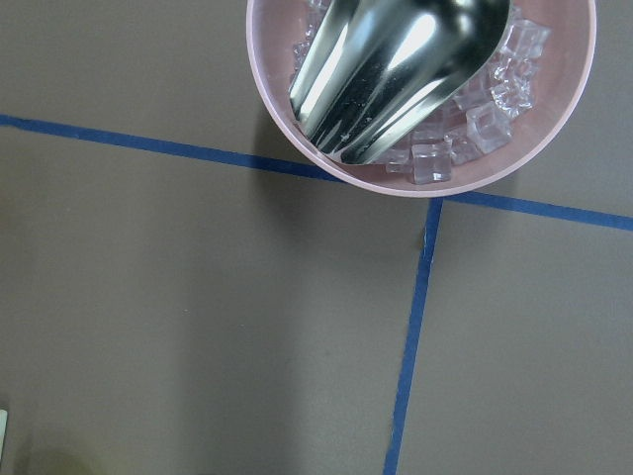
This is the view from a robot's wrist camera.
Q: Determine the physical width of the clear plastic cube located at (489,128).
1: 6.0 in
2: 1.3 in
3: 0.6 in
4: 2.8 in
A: 2
